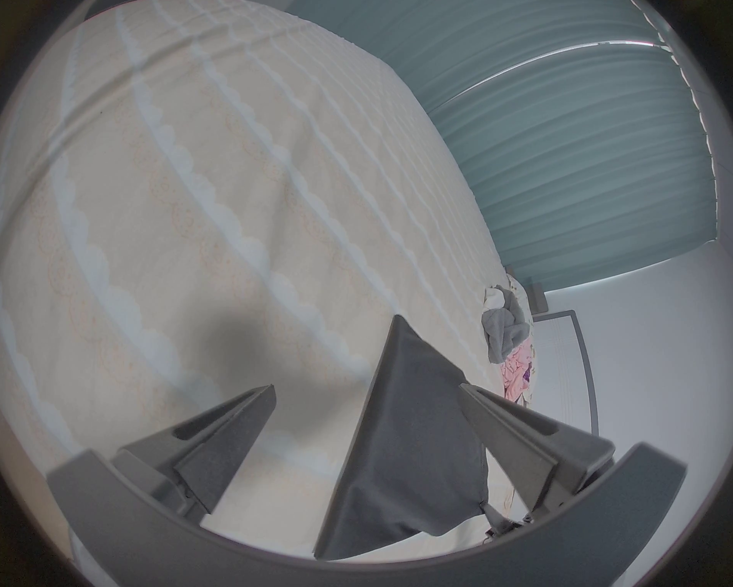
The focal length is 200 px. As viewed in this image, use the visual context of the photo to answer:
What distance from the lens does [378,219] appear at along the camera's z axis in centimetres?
22.1

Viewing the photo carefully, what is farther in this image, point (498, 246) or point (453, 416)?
point (498, 246)

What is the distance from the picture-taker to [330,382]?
0.134 meters

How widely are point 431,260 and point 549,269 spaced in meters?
1.747

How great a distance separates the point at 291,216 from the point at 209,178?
0.064m

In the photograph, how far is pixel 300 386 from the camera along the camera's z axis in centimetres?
11.8

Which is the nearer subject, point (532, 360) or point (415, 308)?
point (415, 308)

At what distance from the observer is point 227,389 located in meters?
0.087

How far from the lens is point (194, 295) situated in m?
0.086

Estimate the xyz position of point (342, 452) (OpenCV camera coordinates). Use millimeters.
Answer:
(-18, 118, 124)

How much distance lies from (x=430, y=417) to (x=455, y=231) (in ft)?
1.351

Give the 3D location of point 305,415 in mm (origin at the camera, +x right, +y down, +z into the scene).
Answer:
(-40, 79, 114)

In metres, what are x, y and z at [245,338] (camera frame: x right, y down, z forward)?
(-0.068, 0.026, 0.101)

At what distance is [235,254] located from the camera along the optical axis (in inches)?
4.19

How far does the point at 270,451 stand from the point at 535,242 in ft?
6.067

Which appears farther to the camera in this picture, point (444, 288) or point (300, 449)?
point (444, 288)

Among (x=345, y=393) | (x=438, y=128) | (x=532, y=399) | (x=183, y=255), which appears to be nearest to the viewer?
(x=183, y=255)

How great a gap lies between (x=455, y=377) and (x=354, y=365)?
173mm

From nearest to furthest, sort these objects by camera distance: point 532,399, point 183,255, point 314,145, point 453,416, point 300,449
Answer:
point 183,255
point 300,449
point 314,145
point 453,416
point 532,399

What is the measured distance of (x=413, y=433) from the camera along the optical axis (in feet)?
0.535

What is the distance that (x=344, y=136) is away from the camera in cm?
21.3

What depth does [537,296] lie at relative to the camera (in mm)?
1351

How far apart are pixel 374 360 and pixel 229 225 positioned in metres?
0.150
